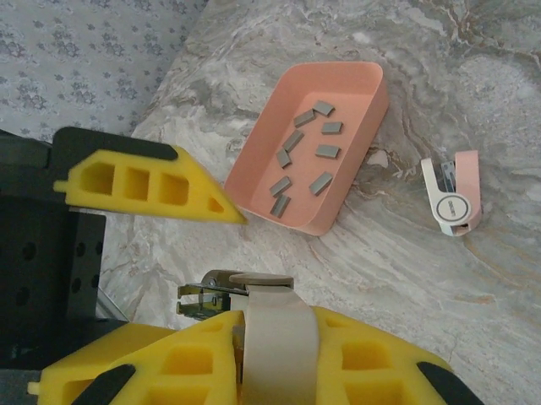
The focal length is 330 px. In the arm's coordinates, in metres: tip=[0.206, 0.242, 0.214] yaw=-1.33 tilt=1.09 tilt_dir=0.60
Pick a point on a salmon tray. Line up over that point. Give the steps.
Salmon tray: pixel (359, 160)
Going straight down, the gripper lands at: (431, 368)
Offset right in the picture ≈ -0.018 m
Offset up in the picture ≈ 0.184 m
Picture right, in the arm's axes = (cos(yaw), sin(yaw)) = (cos(-1.33), sin(-1.33)) = (0.238, -0.971)
Picture up, in the arm's axes = (-sin(yaw), cos(yaw)) = (0.971, 0.238)
Move = offset right · picture right + offset up · picture up = -0.018 · (0.238, -0.971) + 0.184 · (0.971, 0.238) = (0.174, 0.061) m
New position = tip + move = (0.206, 0.242) + (0.174, 0.061) = (0.380, 0.303) m
Length of the move = √(0.174² + 0.061²) = 0.184 m
Lined up before moving (within 0.02 m)? 0.184 ≥ 0.02, so no
